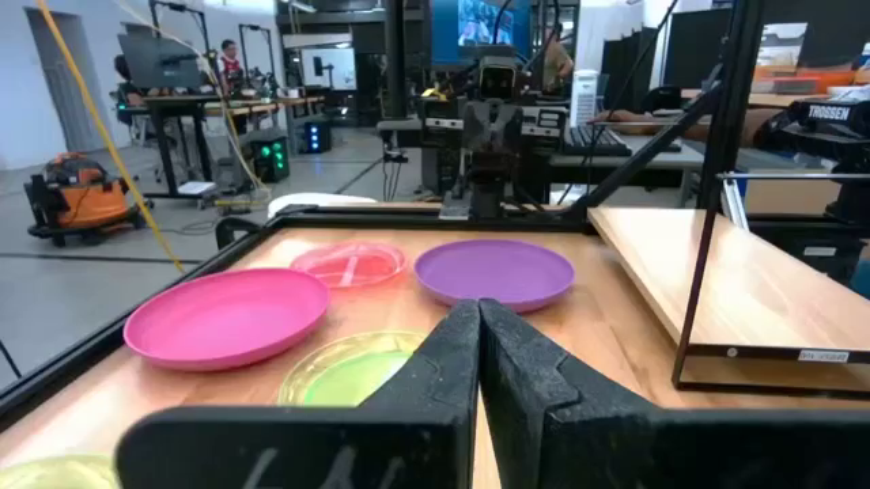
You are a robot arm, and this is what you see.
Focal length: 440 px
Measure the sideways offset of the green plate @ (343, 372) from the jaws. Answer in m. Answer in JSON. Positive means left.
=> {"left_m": 0.095}
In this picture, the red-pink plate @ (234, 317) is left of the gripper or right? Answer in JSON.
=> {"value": "left"}
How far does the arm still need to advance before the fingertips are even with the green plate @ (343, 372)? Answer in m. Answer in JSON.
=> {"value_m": 0.231}
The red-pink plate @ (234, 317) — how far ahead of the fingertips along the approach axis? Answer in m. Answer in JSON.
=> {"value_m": 0.325}
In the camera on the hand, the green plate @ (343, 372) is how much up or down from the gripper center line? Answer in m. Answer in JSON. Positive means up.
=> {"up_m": -0.181}
